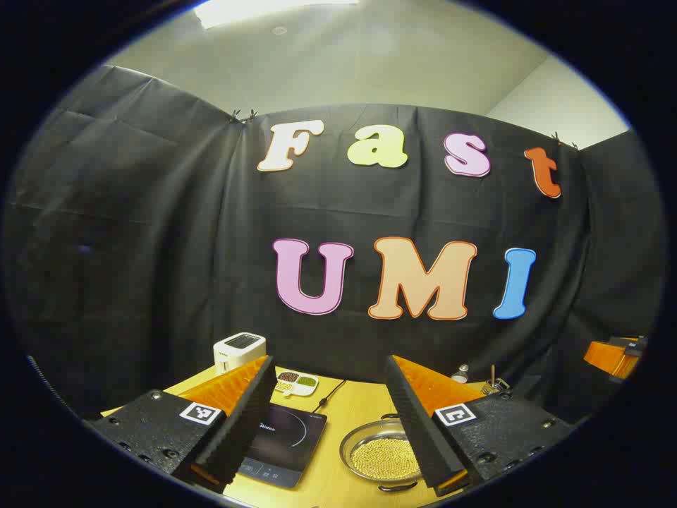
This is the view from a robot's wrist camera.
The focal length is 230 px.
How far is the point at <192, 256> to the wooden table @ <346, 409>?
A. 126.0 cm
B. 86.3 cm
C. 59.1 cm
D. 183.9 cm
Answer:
B
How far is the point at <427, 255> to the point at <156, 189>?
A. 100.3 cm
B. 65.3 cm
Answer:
A
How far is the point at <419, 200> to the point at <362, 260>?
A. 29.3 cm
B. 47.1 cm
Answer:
A
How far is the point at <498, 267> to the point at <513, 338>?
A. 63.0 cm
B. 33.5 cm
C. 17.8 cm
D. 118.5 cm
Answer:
B
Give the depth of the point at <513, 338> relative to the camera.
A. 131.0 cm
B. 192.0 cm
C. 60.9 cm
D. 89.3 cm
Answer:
C
